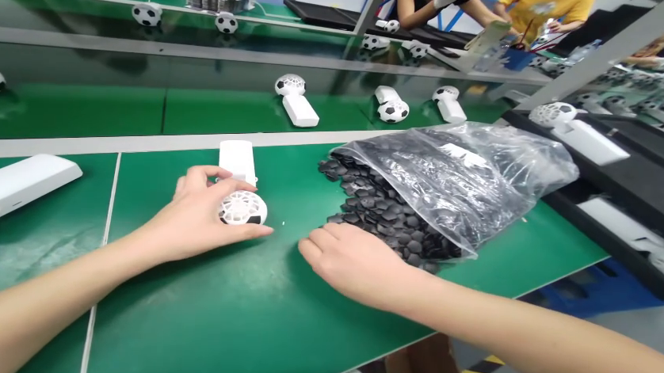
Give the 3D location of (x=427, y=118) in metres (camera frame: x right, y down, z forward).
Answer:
(0.266, -0.258, 0.716)

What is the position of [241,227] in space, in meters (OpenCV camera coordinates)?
(-0.087, 0.051, 0.232)

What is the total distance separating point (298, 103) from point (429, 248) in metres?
0.386

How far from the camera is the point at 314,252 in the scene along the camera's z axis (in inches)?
9.57

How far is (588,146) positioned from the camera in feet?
1.585

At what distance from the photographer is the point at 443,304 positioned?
22.0 cm

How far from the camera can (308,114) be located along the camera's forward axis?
44.0cm

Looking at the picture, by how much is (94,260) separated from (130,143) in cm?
23.5

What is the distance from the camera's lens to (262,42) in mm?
982

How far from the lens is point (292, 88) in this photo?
47.2cm

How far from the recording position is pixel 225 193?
0.237 m

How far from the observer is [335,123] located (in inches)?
54.07

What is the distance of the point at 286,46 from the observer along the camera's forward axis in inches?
40.56

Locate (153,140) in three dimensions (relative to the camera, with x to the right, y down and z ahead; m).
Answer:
(-0.264, -0.090, 0.328)

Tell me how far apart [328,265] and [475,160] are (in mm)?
342
